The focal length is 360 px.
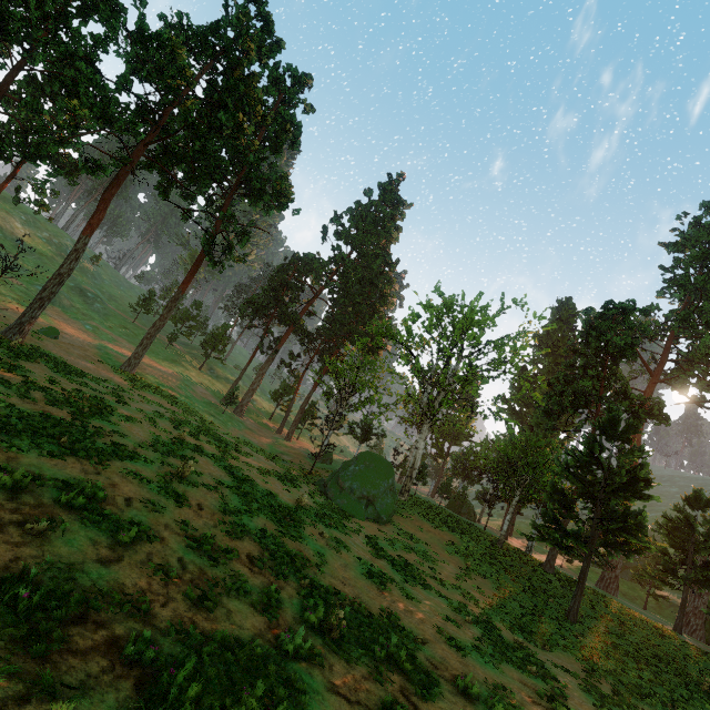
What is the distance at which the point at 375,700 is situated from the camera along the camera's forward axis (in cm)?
823

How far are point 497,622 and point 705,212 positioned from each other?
209 feet

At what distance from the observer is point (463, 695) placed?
10359 millimetres

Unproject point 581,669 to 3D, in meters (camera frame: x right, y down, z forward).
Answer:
(11.11, 15.41, 17.39)

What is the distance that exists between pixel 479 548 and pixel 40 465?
2860 cm

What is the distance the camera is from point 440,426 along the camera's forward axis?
190 ft

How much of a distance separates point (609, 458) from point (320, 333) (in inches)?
1605

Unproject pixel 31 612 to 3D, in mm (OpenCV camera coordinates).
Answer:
(-5181, 4132, 5688)

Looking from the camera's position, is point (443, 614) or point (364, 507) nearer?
point (443, 614)

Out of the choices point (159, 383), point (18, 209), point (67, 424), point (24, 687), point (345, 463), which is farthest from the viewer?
point (18, 209)

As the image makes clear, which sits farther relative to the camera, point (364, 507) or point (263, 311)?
point (263, 311)

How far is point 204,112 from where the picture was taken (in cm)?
3281

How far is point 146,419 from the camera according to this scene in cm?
2136

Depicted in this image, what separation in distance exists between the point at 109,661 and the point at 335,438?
246ft

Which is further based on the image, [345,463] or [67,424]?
[345,463]

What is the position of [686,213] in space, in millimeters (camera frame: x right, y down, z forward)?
(47719, -20383, 51156)

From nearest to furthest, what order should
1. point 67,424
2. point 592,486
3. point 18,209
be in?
1. point 67,424
2. point 592,486
3. point 18,209

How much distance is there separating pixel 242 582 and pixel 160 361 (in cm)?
4415

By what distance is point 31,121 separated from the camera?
80.9 ft

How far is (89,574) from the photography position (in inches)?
285

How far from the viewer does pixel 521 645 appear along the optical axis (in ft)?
54.9

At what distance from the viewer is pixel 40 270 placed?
4972 cm

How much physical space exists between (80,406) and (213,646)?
573 inches
